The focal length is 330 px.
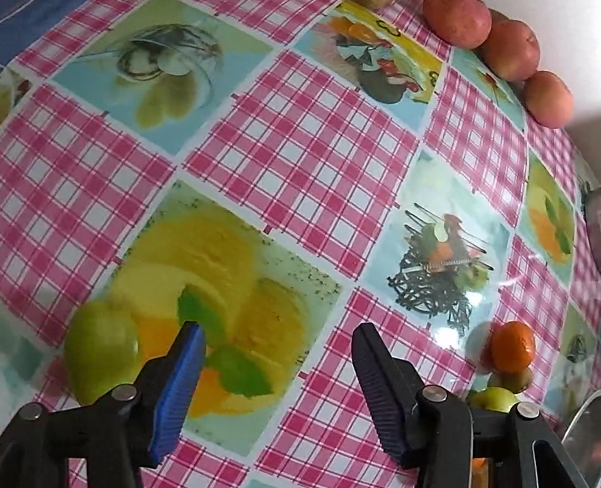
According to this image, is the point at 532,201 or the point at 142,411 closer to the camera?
the point at 142,411

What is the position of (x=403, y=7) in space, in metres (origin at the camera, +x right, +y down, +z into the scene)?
(0.120, -0.260, 0.289)

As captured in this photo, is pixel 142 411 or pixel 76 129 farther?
pixel 76 129

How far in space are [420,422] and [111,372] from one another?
0.123 metres

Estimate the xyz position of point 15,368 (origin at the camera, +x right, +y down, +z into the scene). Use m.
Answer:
(-0.153, 0.070, 0.122)

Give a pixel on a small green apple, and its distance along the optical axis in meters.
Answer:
(102, 358), 0.120 meters

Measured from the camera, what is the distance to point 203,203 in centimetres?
17.7

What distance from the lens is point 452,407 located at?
69mm

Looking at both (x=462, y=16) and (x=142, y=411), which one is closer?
(x=142, y=411)

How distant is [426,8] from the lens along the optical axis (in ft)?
0.899

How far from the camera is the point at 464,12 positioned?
0.247 metres

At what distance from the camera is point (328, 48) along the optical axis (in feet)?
0.749

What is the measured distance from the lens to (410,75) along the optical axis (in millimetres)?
251

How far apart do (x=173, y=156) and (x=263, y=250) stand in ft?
0.247

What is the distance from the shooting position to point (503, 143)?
275mm

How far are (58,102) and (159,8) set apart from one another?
109 mm

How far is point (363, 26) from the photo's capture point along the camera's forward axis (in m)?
0.251

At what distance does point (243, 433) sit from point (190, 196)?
0.134 meters
